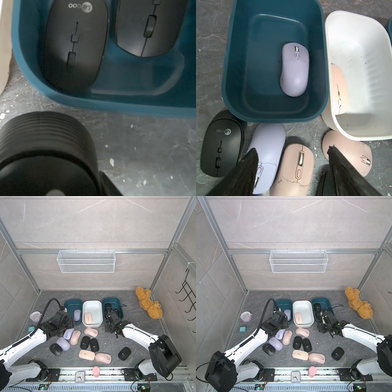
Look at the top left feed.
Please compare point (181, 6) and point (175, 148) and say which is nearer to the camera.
point (181, 6)
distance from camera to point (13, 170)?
58 millimeters
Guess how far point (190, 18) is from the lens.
180 millimeters
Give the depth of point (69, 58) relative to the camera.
138 millimeters
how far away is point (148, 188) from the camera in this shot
176 millimeters
